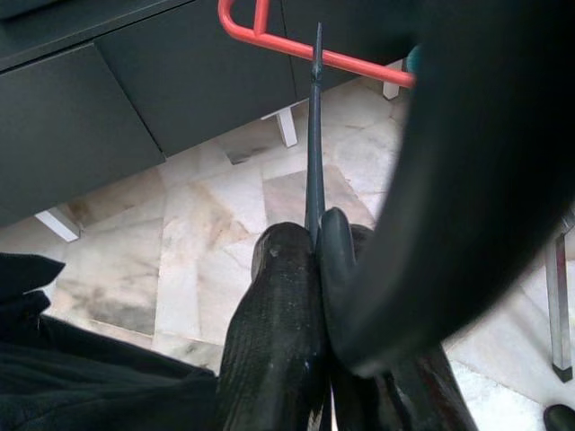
Checking the surface at x=202, y=305 against the surface at x=402, y=318, the farther from the camera turns out to be the surface at x=202, y=305.
Measured from the camera, the closer of the surface at x=287, y=259 and the surface at x=122, y=249 is the surface at x=287, y=259.
Of the surface at x=276, y=284 and the surface at x=371, y=36, the more remote from the camera is the surface at x=371, y=36.
The image puts the surface at x=251, y=179 at a depth of 44.2 inches.
The straight-line distance between the surface at x=251, y=179 and the surface at x=371, y=36 is 20.1 inches.
The actual distance between the surface at x=402, y=318 and the surface at x=276, y=284 is close to 0.9 inches.
The estimated distance from the surface at x=287, y=259 to the surface at x=122, y=249 is 43.2 inches.
